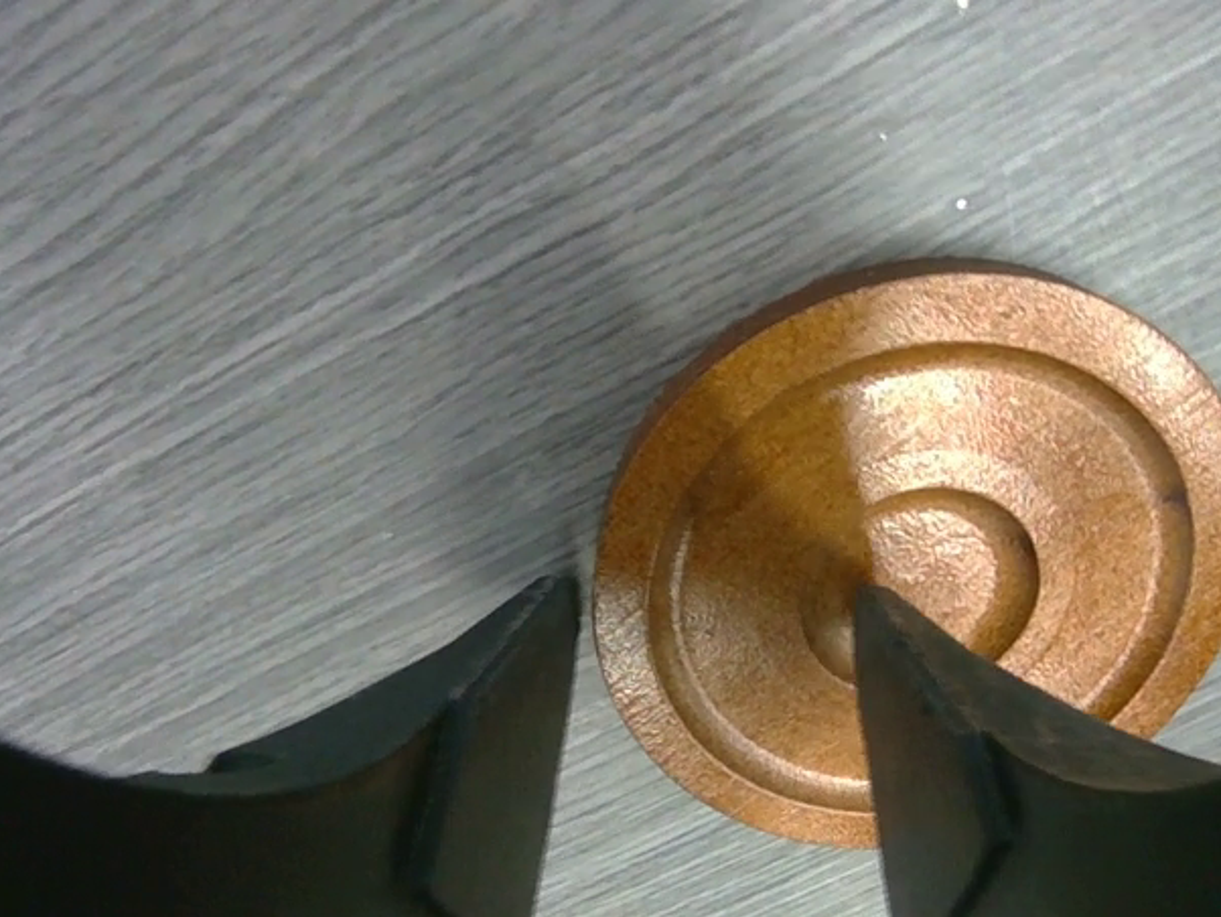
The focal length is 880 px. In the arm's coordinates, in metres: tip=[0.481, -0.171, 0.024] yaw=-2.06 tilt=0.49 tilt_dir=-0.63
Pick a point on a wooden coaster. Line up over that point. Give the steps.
Wooden coaster: at (944, 435)
Going straight down, the gripper lands at: (711, 597)
Error right in the image: about 0.036 m
Error up in the image: about 0.030 m
Image right, in the arm's axes = (cos(yaw), sin(yaw)) = (cos(-2.06), sin(-2.06)) = (-0.470, -0.883)
Image up, in the arm's axes = (-sin(yaw), cos(yaw)) = (0.883, -0.470)
Move = error right * image right + error up * image up = 0.036 * (-0.470, -0.883) + 0.030 * (0.883, -0.470) = (0.010, -0.046) m
Target = tip + move = (0.481, -0.171) + (0.010, -0.046) = (0.491, -0.217) m
Distance to move = sqrt(0.010^2 + (-0.046)^2) = 0.047 m
Lined up before the move (within 0.02 m)? 0.047 >= 0.02, so no
